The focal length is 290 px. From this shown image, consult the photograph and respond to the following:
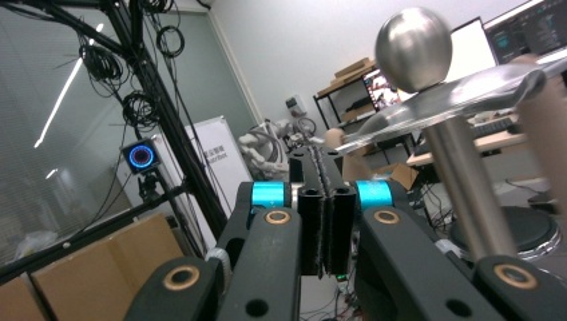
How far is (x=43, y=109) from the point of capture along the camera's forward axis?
242.0cm

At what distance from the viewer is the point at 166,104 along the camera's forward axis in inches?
56.54

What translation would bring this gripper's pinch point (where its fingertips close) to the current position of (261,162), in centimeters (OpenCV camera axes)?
(-23.3, 2.1, 280.9)

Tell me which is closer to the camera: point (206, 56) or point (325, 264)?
point (325, 264)

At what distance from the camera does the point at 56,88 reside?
2.524 meters

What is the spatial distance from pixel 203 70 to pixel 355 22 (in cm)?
183.2

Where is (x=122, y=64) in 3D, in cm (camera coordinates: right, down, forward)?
(-81.0, -47.7, 145.0)

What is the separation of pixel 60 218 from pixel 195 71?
6.707ft

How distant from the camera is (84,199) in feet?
8.144

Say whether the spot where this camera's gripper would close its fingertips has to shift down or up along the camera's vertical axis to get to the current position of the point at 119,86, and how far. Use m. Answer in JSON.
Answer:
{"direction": "up", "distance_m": 0.372}

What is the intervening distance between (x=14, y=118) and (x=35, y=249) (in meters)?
1.176

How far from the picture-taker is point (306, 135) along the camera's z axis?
3.360 m

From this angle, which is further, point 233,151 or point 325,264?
point 233,151

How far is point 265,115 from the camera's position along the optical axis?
3808 mm

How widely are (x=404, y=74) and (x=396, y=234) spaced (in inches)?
3.11

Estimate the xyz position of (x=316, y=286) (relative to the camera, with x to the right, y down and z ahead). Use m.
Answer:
(0.220, 0.862, 1.967)

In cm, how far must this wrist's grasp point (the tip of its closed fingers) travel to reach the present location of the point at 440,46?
7.3

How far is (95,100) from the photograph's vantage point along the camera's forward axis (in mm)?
2704

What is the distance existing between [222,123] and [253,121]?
4.393 ft

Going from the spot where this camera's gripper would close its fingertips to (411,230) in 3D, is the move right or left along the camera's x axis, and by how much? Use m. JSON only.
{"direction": "right", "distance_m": 0.019}

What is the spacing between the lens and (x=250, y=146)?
9.811ft

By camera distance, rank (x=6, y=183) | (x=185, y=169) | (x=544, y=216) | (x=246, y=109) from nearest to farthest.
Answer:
(x=544, y=216) → (x=185, y=169) → (x=6, y=183) → (x=246, y=109)

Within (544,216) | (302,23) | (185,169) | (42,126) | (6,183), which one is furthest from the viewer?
(302,23)

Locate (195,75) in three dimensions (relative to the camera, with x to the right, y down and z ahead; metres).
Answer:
(-1.043, -1.000, 3.446)

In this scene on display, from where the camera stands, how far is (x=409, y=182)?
2.513 metres

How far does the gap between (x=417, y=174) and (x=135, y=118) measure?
2.336 meters

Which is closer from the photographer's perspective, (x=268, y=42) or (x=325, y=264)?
(x=325, y=264)
